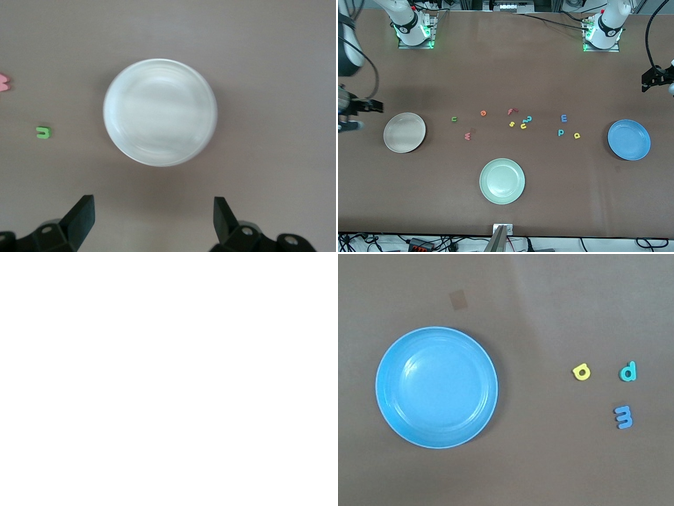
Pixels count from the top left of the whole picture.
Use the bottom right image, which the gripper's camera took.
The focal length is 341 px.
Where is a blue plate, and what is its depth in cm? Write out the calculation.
Location: (435, 388)
Edges: (376, 387), (498, 387)
Span in pixels = 498 - 376 = 122 px
Actual span ≈ 19.8 cm
Distance from the camera = focal length · actual span / span in pixels = 341 · 19.8 / 122 = 55.3 cm
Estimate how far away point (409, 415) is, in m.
0.570
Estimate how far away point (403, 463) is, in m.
0.587
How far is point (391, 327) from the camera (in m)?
0.563
